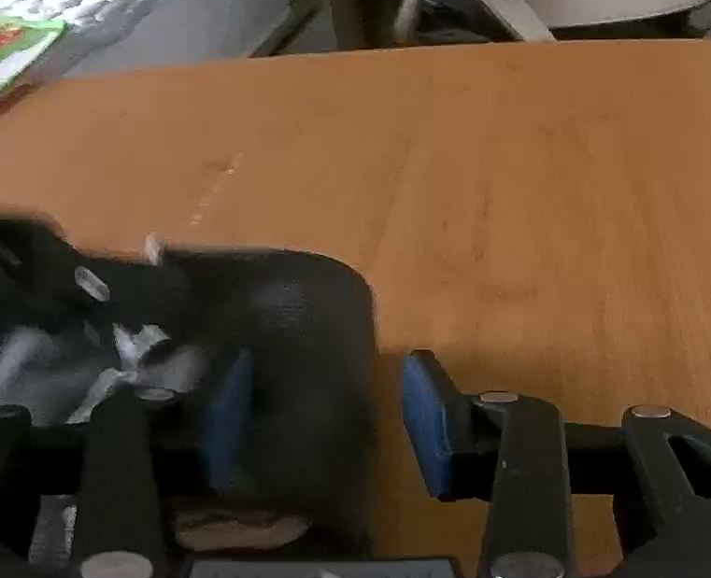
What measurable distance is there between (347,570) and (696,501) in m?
0.039

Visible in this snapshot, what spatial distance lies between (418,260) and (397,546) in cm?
11.1

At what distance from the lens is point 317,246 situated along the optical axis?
0.848ft

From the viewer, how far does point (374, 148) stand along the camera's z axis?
0.301 metres

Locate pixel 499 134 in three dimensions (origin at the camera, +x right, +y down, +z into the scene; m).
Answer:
(0.062, -0.064, 0.287)

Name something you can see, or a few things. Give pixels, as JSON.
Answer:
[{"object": "garment", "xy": [296, 315]}]

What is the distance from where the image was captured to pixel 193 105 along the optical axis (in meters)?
0.405

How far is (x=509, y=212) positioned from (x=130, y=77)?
0.355m

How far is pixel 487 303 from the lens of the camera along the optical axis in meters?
0.214

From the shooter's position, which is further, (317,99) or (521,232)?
(317,99)

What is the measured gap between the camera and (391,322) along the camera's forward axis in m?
0.219

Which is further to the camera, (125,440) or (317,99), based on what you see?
(317,99)

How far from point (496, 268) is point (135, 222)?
0.174 meters

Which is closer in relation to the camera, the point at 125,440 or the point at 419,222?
the point at 125,440

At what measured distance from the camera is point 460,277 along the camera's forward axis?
0.743ft

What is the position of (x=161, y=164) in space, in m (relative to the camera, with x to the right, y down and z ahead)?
(-0.102, -0.064, 0.354)

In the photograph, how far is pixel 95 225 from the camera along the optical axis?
324 mm

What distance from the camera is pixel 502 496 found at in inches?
2.92
